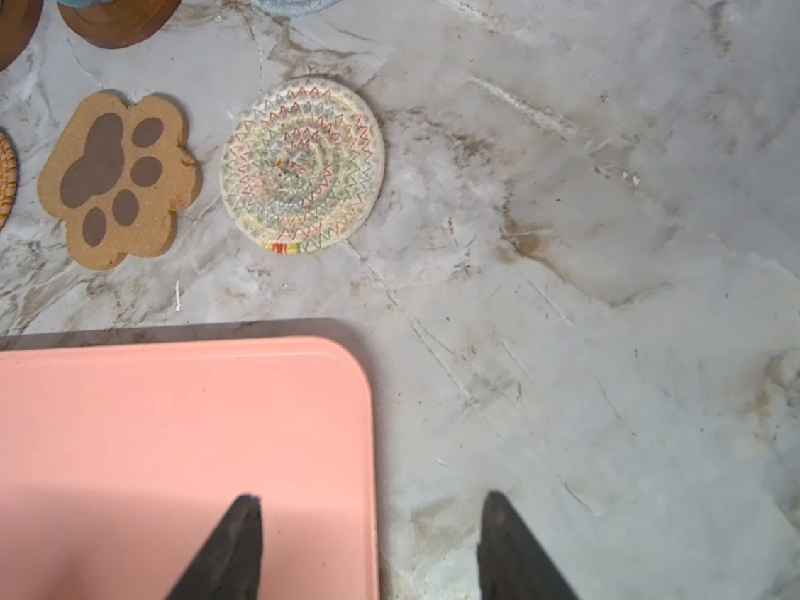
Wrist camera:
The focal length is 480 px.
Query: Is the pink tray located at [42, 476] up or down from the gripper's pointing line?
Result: down
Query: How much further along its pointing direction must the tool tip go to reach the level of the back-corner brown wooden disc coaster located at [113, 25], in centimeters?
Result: 31.0 cm
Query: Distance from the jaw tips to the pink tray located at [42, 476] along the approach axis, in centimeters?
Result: 14.7 cm
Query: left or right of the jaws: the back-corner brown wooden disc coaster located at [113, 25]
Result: left
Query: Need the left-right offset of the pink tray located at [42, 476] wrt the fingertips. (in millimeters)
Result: left 210 mm
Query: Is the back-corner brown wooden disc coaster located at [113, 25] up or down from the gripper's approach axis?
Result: up
